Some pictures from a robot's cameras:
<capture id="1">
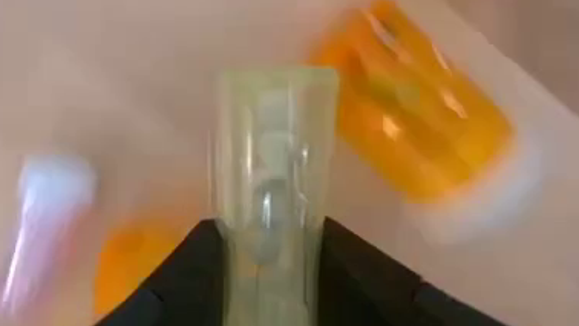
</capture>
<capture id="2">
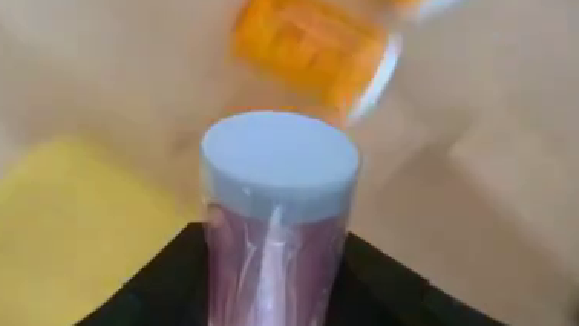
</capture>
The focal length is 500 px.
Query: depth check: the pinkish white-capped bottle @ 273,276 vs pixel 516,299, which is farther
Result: pixel 516,299
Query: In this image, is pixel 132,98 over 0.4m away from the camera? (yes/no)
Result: no
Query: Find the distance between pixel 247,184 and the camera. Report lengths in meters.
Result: 0.081
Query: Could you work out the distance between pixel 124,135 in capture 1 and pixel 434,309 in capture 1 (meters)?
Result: 0.137
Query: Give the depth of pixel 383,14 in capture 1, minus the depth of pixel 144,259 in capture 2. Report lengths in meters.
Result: -0.099
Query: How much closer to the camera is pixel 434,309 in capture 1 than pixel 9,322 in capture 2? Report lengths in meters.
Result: 0.199
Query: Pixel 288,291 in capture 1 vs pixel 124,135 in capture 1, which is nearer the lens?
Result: pixel 288,291 in capture 1
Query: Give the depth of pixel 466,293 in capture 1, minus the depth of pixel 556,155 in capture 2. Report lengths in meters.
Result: -0.093
